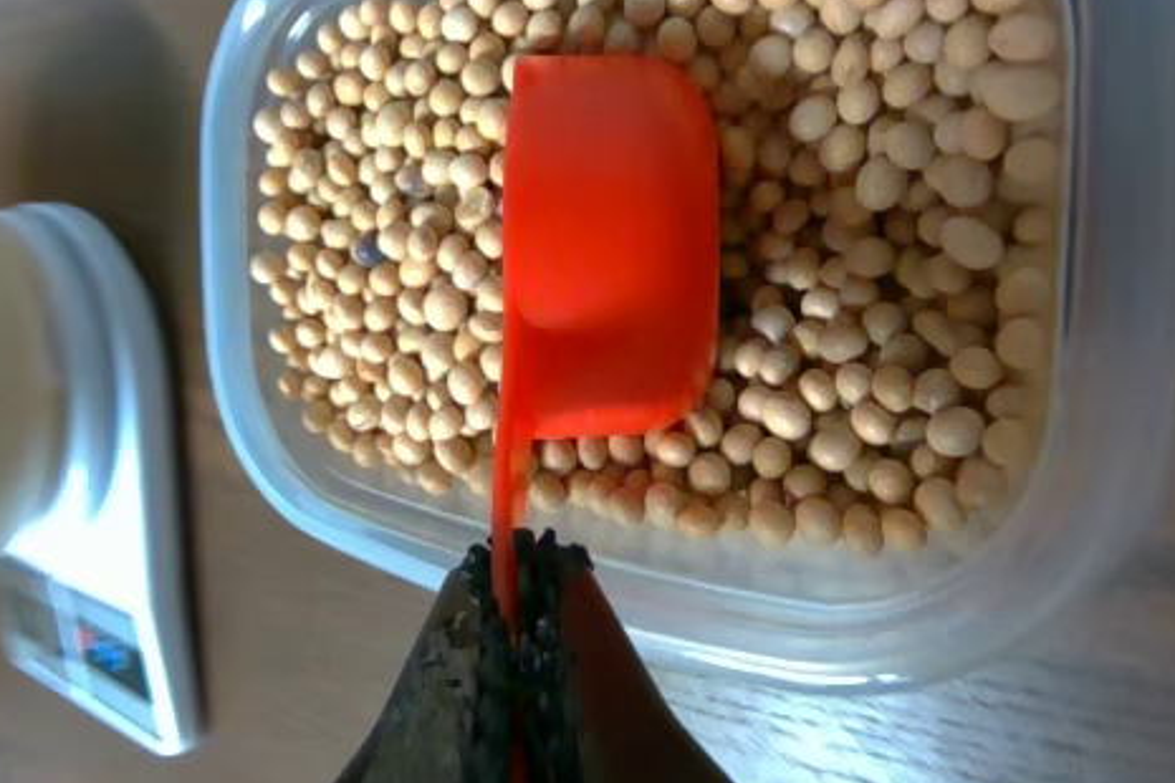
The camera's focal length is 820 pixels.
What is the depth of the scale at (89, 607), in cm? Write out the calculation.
True size ≈ 21.9 cm
Edges: (54, 205), (100, 718)
Size in pixels = √((100 − 54)² + (718 − 205)²) = 515 px
Distance from the camera = focal length × true size ÷ size in pixels = 820 × 21.9 ÷ 515 = 34.9 cm
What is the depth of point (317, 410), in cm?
17.1
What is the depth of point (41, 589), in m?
0.364
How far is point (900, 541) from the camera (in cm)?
11.0
